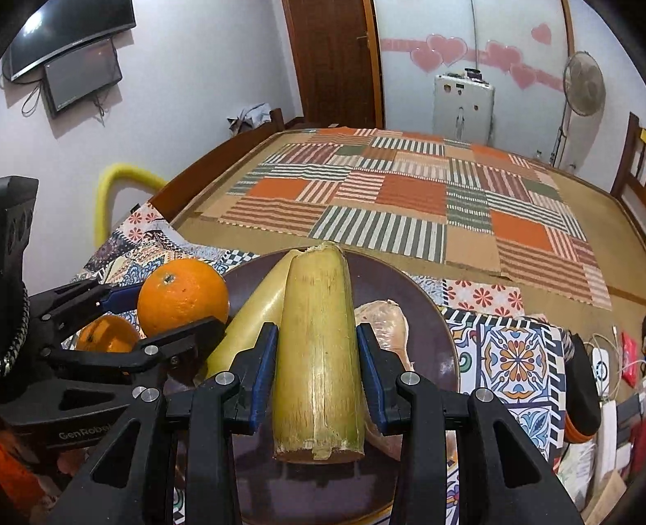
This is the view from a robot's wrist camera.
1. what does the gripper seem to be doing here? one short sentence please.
it seems to be picking up or placing a thick yellow-green piece of produce at the plate.
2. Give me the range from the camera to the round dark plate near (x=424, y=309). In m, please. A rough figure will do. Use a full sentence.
The round dark plate near (x=424, y=309) appears at a camera distance of 0.15 metres.
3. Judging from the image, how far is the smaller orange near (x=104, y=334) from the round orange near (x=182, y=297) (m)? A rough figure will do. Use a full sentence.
The actual distance between the smaller orange near (x=104, y=334) and the round orange near (x=182, y=297) is close to 0.09 metres.
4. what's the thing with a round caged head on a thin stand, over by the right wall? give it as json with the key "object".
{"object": "standing fan"}
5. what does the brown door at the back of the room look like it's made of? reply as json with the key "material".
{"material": "wood"}
